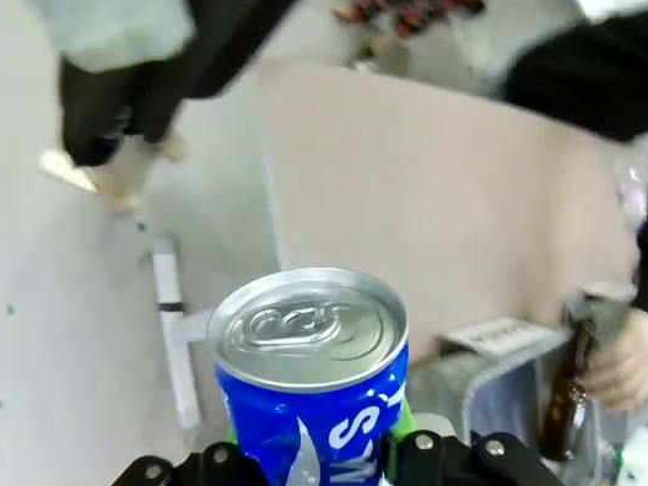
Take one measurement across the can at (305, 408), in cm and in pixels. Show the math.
Physical span ≈ 4.4 cm
Opposite edges: (229, 411), (402, 405)
Span in pixels = √((402 - 229)² + (411 - 405)²) = 173 px
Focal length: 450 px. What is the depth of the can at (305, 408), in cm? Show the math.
Depth = focal length × physical span / span in pixels = 450 × 4.4 / 173 = 11.4 cm
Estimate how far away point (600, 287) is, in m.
0.62
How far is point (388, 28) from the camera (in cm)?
149.2
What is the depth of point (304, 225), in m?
0.38
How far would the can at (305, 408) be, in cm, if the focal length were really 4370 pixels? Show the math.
Depth = focal length × physical span / span in pixels = 4370 × 4.4 / 173 = 111.1 cm
